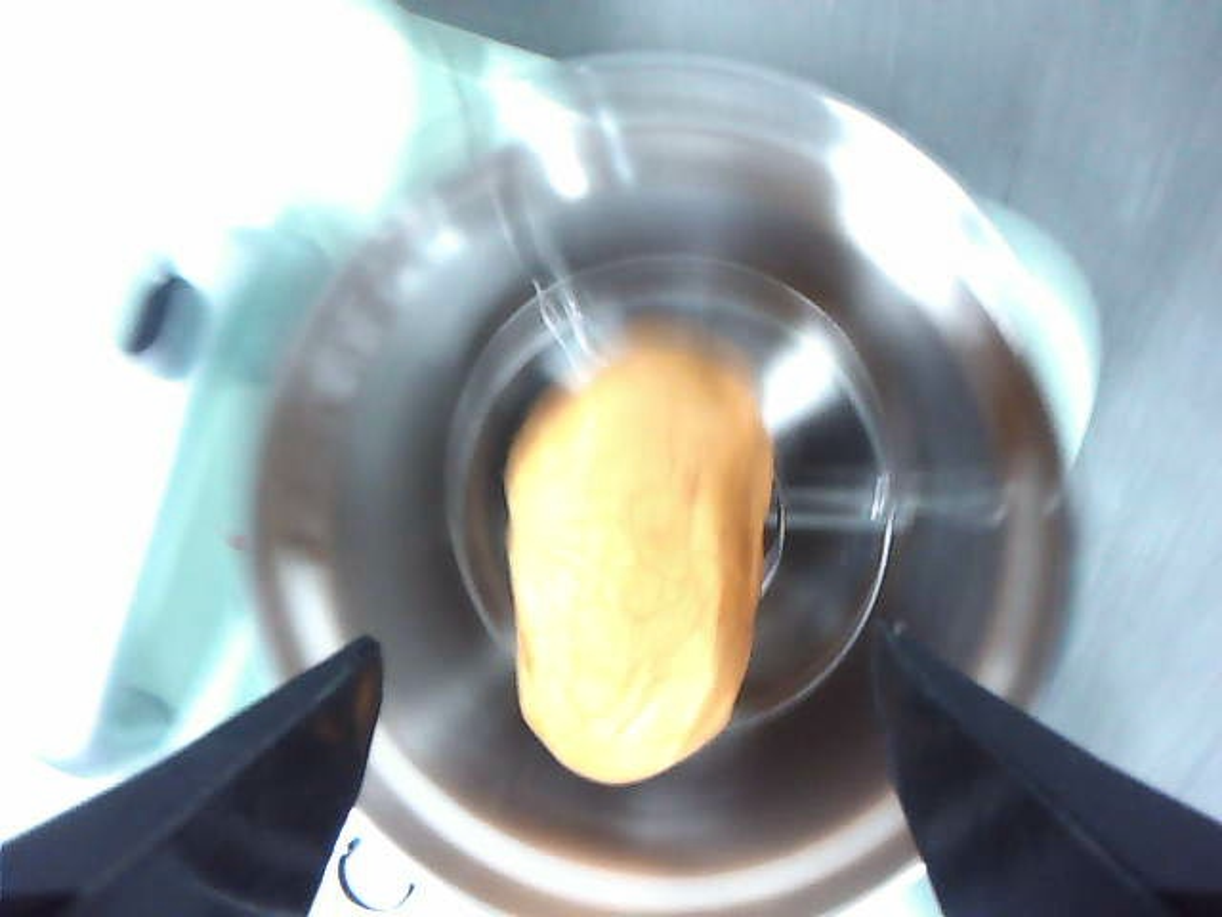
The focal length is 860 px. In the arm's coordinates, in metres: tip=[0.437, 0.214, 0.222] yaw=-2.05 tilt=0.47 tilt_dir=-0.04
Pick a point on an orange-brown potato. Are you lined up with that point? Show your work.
Orange-brown potato: pixel (634, 547)
Where the gripper would land: (679, 621)
Gap right in the picture ≈ -0.008 m
Gap up in the picture ≈ 0.014 m
Picture right, in the arm's axes = (cos(yaw), sin(yaw)) = (cos(-2.05), sin(-2.05)) = (-0.461, -0.887)
Picture up, in the arm's axes = (-sin(yaw), cos(yaw)) = (0.887, -0.461)
Move = gap right × picture right + gap up × picture up = -0.008 × (-0.461, -0.887) + 0.014 × (0.887, -0.461) = (0.016, 0.001) m
Target = tip + move = (0.437, 0.214) + (0.016, 0.001) = (0.453, 0.215) m
Length of the move = √(0.016² + 0.001²) = 0.016 m
Lined up (within 0.02 m)? 0.016 < 0.02, so yes
